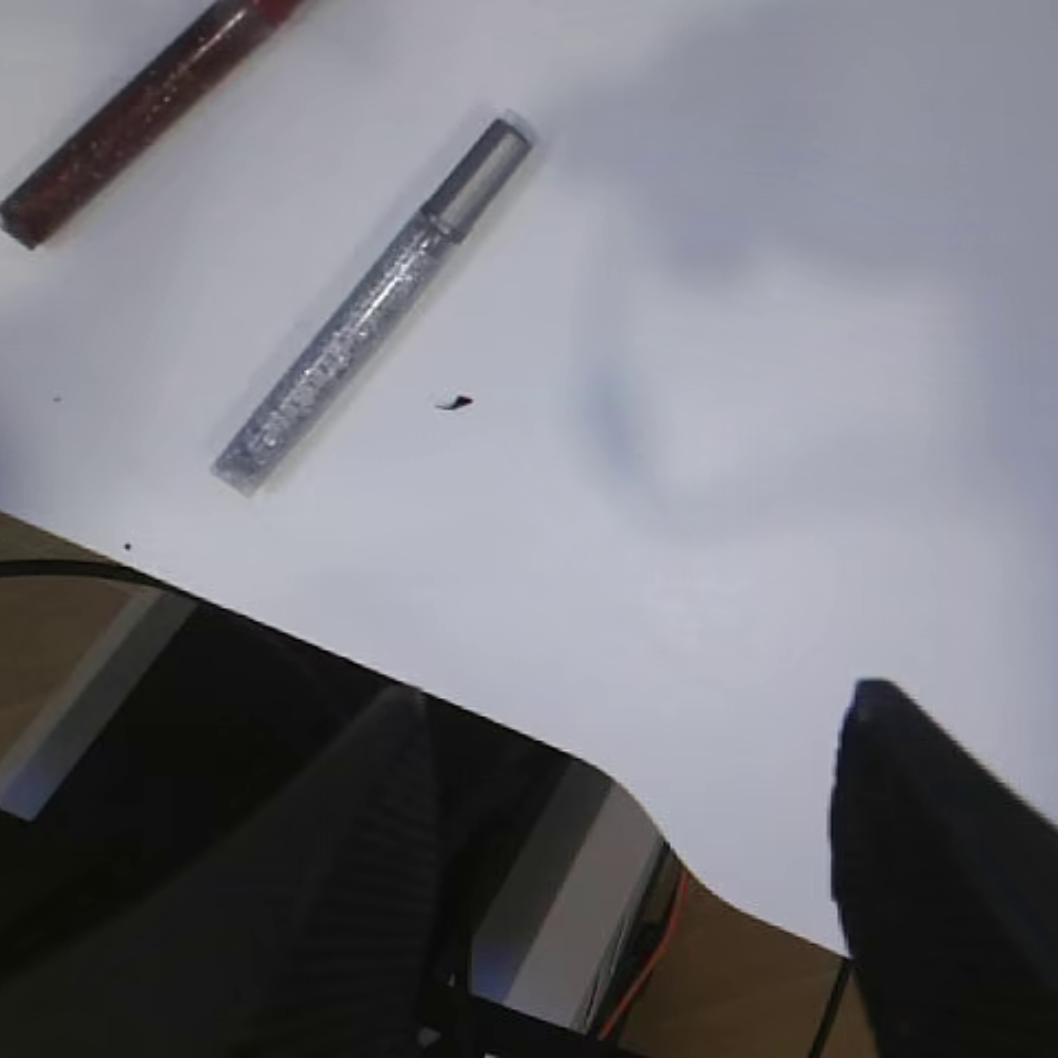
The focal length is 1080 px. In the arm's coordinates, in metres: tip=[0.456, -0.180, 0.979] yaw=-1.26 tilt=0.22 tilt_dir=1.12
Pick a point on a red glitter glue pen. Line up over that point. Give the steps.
Red glitter glue pen: pixel (206, 54)
Spot straight below the gripper: (723, 398)
Offset right in the image ~ -0.140 m
Offset up in the image ~ 0.089 m
Image right, in the arm's axes = (cos(yaw), sin(yaw)) = (cos(-1.26), sin(-1.26)) = (0.306, -0.952)
Image up, in the arm's axes = (-sin(yaw), cos(yaw)) = (0.952, 0.306)
Move = offset right * image right + offset up * image up = -0.140 * (0.306, -0.952) + 0.089 * (0.952, 0.306) = (0.042, 0.161) m
Goal = tip + move = (0.456, -0.180) + (0.042, 0.161) = (0.498, -0.019) m
Length of the move = sqrt(0.042**2 + 0.161**2) = 0.166 m
Lined up already (within 0.02 m)? 0.166 >= 0.02, so no
